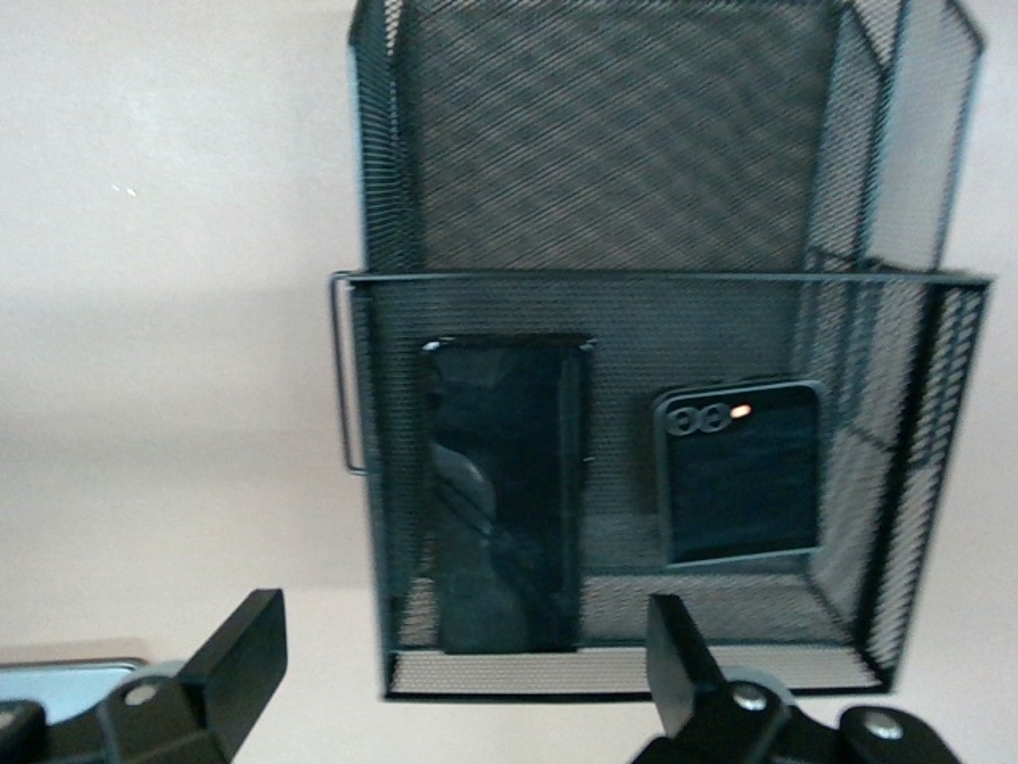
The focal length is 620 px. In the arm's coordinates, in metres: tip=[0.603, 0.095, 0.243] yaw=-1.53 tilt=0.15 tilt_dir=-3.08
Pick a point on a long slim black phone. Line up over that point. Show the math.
Long slim black phone: at (505, 494)
Spot straight below the gripper: (484, 454)
Error right in the picture ≈ 0.009 m
Error up in the picture ≈ -0.019 m
Picture right, in the arm's axes = (cos(yaw), sin(yaw)) = (cos(-1.53), sin(-1.53)) = (0.041, -0.999)
Picture up, in the arm's axes = (-sin(yaw), cos(yaw)) = (0.999, 0.041)
Move = error right · picture right + error up · picture up = 0.009 · (0.041, -0.999) + (-0.019) · (0.999, 0.041) = (-0.019, -0.010) m
Goal = tip + move = (0.603, 0.095) + (-0.019, -0.010) = (0.584, 0.085) m
Distance to move = √((-0.019)² + (-0.010)²) = 0.021 m
Lined up already (within 0.02 m)? 0.021 ≥ 0.02, so no
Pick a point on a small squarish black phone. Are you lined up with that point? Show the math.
Small squarish black phone: at (743, 473)
Spot straight below the gripper: (484, 454)
Error right in the picture ≈ 0.113 m
Error up in the picture ≈ -0.009 m
Picture right, in the arm's axes = (cos(yaw), sin(yaw)) = (cos(-1.53), sin(-1.53)) = (0.041, -0.999)
Picture up, in the arm's axes = (-sin(yaw), cos(yaw)) = (0.999, 0.041)
Move = error right · picture right + error up · picture up = 0.113 · (0.041, -0.999) + (-0.009) · (0.999, 0.041) = (-0.004, -0.113) m
Goal = tip + move = (0.603, 0.095) + (-0.004, -0.113) = (0.599, -0.018) m
Distance to move = √((-0.004)² + (-0.113)²) = 0.113 m
Lined up (within 0.02 m)? 0.113 ≥ 0.02, so no
